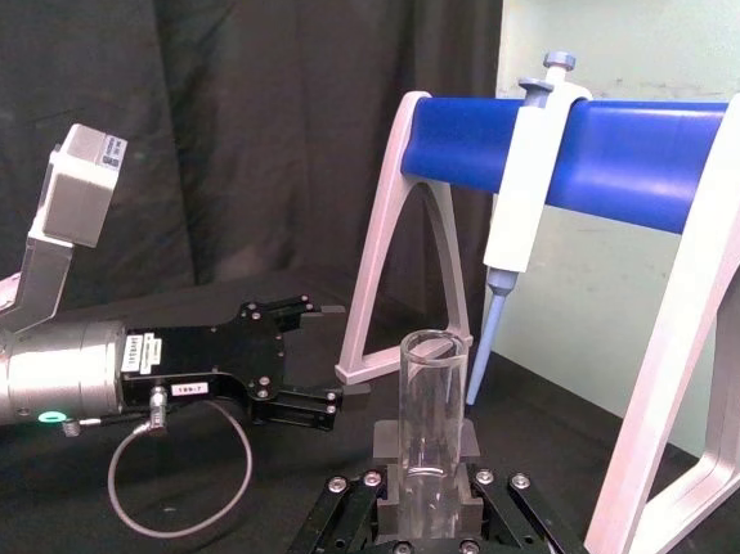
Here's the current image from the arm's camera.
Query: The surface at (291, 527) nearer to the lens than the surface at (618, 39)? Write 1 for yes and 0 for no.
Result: 1
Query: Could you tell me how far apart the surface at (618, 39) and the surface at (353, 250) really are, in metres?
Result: I'd say 0.49 metres.
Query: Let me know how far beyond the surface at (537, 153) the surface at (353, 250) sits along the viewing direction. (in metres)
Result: Around 0.54 metres deeper.
